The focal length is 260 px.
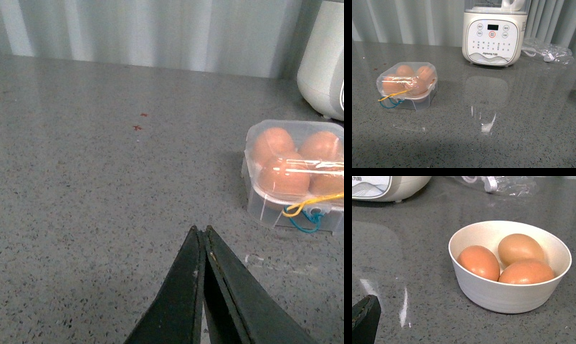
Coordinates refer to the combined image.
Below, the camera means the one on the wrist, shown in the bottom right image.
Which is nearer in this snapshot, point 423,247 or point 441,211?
point 423,247

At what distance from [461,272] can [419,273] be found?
7.7 cm

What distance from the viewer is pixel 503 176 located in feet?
1.65

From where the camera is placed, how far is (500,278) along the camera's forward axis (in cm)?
24.1

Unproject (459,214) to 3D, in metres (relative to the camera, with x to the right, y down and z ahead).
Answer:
(-0.009, -0.077, 0.425)

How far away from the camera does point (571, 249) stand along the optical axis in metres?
0.34

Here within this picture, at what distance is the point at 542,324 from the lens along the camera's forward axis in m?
0.23

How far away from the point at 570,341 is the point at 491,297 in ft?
0.25

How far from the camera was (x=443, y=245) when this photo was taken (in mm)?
341

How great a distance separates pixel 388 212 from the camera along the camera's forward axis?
0.43 metres

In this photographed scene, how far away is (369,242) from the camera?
342mm

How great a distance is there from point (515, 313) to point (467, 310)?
4.5 cm

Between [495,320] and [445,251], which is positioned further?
[445,251]

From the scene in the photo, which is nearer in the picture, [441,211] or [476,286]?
[476,286]

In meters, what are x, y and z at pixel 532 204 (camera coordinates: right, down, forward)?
(0.128, -0.105, 0.476)

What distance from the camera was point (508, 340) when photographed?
216 millimetres

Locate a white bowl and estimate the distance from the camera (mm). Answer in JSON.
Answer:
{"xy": [508, 298], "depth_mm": 218}

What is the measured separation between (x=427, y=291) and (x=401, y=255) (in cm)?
7.9
